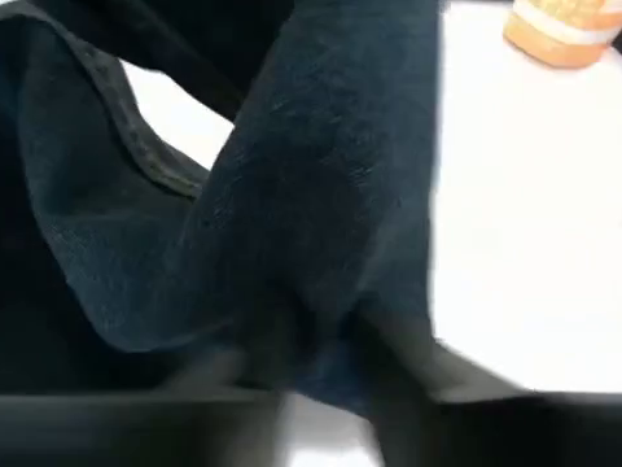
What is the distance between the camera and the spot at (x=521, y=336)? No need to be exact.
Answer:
0.20 metres.
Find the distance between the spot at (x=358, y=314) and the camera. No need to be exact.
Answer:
0.09 metres.
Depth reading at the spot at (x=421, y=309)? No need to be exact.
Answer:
0.10 metres.
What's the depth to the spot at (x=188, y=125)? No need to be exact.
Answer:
0.26 metres.
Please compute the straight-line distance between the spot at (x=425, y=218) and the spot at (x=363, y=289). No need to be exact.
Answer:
0.02 metres.
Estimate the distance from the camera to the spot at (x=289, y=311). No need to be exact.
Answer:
0.09 metres.
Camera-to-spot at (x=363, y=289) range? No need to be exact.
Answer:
0.10 metres.
